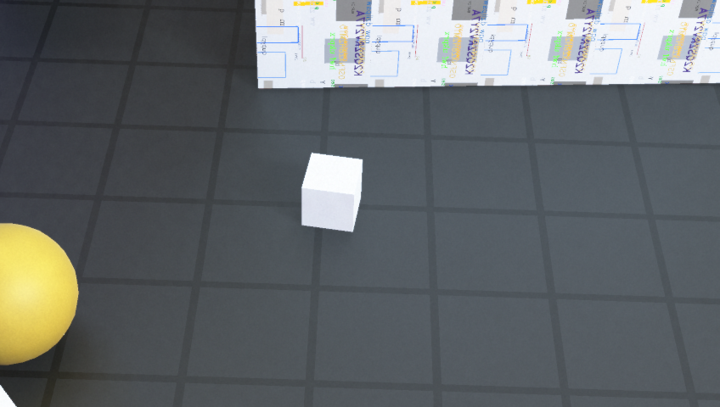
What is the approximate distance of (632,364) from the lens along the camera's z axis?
1.610 feet

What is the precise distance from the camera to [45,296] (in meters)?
0.451

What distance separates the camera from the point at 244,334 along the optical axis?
0.495 meters

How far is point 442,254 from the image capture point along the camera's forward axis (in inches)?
20.97

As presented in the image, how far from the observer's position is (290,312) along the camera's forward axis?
50.5 cm

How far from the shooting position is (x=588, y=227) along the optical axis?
548 millimetres

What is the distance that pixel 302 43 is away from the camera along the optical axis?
596 mm

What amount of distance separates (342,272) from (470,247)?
0.061 metres

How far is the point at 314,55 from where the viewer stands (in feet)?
1.973

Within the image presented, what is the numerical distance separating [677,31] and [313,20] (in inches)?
7.42

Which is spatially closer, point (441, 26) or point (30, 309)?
point (30, 309)

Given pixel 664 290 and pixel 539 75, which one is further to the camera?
pixel 539 75

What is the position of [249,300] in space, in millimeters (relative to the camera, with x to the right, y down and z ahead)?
(-48, 42, 509)

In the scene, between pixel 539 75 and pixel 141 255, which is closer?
pixel 141 255

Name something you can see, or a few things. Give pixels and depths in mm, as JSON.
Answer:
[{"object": "block", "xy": [331, 192], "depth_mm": 526}]

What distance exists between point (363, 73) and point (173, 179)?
118mm

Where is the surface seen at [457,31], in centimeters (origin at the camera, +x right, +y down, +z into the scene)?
(5.0, -8.8, 59.6)

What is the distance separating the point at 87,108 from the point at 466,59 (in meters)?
0.197
